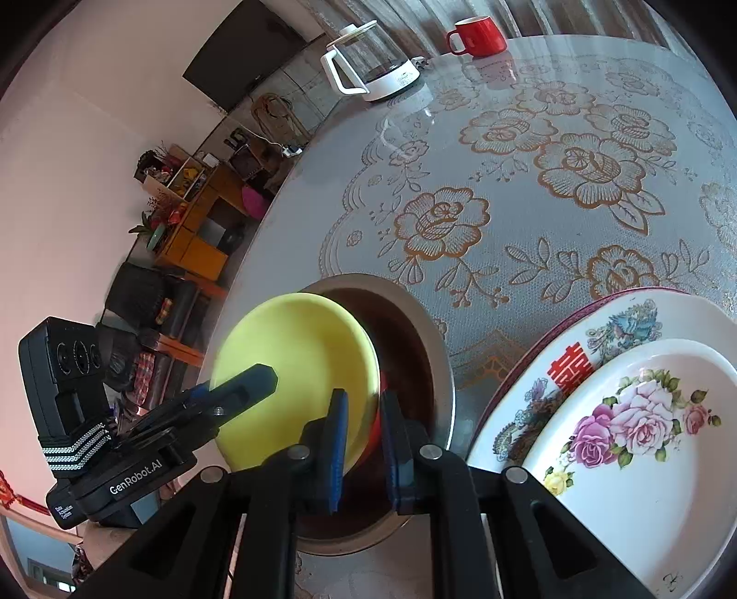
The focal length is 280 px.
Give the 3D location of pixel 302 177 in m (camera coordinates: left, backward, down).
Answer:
(0.108, -0.462, -0.263)

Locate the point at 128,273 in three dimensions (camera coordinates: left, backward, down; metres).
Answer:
(2.303, -2.071, -0.480)

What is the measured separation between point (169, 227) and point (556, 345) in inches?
120.10

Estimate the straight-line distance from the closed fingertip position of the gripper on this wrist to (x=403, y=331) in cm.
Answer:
4.3

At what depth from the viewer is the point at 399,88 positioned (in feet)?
1.33

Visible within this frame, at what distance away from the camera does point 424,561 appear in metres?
0.12

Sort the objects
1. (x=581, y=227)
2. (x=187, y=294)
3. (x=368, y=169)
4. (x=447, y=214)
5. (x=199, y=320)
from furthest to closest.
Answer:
1. (x=199, y=320)
2. (x=187, y=294)
3. (x=368, y=169)
4. (x=447, y=214)
5. (x=581, y=227)

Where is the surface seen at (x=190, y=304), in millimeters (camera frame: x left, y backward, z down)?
(1587, -2276, -163)

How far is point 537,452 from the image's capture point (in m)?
0.09

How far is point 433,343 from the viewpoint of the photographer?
13.1 centimetres

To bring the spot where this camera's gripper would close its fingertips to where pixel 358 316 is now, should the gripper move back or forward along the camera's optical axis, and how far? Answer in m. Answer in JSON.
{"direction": "forward", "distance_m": 0.056}

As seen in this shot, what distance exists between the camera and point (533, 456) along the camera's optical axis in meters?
0.09

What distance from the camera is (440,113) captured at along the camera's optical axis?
0.31 m

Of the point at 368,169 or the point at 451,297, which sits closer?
the point at 451,297

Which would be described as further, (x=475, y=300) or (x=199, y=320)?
(x=199, y=320)

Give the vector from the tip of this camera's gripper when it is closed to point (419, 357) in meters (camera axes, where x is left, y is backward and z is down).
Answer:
(-0.028, -0.009, -0.019)

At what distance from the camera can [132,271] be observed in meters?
2.09

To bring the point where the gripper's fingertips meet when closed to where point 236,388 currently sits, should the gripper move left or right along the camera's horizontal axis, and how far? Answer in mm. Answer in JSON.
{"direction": "left", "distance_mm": 69}

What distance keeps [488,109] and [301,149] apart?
6.646 feet

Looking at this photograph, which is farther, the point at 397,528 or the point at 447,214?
the point at 447,214

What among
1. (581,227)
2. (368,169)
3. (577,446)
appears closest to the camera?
(577,446)

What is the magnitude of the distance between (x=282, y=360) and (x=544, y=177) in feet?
0.85

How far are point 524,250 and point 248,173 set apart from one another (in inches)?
109.78

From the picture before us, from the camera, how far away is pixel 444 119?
0.30 meters

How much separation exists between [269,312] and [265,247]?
0.916 feet

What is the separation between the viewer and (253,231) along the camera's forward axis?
2.62m

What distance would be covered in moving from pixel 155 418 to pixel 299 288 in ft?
0.67
